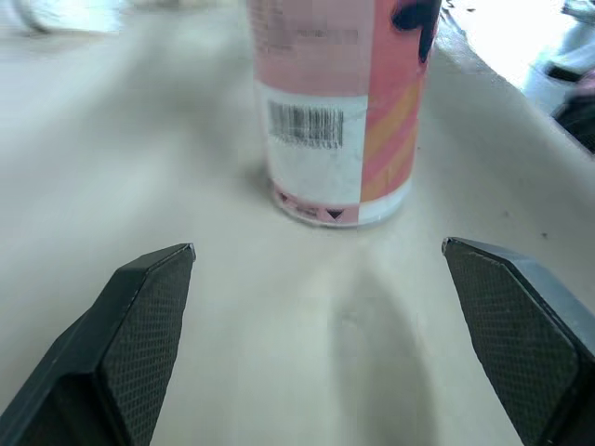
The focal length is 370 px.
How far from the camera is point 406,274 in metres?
0.14

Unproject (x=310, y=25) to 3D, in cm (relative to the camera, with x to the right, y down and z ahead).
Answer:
(0.3, -5.4, 10.0)

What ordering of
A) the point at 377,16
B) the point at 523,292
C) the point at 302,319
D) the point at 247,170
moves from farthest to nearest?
the point at 247,170 → the point at 302,319 → the point at 377,16 → the point at 523,292

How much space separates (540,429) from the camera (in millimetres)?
63

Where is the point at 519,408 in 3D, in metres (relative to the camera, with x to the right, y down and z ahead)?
(0.042, 0.035, 0.069)

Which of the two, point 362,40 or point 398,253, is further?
point 398,253

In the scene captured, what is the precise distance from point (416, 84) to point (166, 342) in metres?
0.11

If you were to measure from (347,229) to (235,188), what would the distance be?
0.06 metres

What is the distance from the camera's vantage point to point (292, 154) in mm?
132

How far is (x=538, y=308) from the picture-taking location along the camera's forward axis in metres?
0.06

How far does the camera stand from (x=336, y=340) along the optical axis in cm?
12.1

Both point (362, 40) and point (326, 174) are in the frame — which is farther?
point (326, 174)

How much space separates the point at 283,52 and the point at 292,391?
10.2cm

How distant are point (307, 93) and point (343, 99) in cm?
1.2

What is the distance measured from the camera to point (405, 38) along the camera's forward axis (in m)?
0.10

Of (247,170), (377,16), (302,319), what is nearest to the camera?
(377,16)

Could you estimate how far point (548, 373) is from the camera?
61 millimetres

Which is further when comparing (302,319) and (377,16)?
(302,319)

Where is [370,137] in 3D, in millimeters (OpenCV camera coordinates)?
(24, -29, 123)

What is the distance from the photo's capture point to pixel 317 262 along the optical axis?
5.70 inches

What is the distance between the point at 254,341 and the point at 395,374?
0.05 meters

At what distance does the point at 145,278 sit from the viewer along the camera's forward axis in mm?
73
